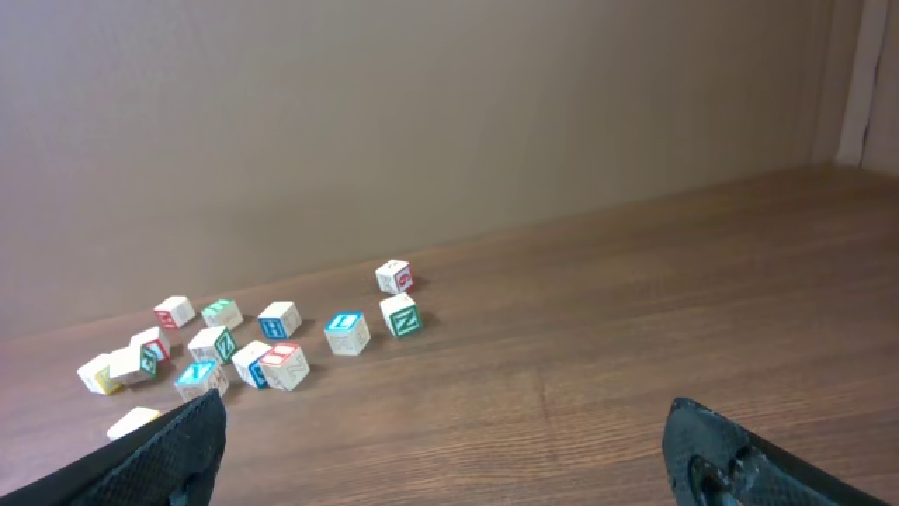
Prompt: Hey, how wide's the pale wooden cube seen at (285,366) (metres)? A rough figure will do. Reply in plain English.
Response: Looks like 0.04 meters.

Prompt: Next: the pale wooden cube seen at (285,366) or the airplane cube seen at (278,318), which is closer to the camera? Reply in plain English.
Response: The pale wooden cube, I think.

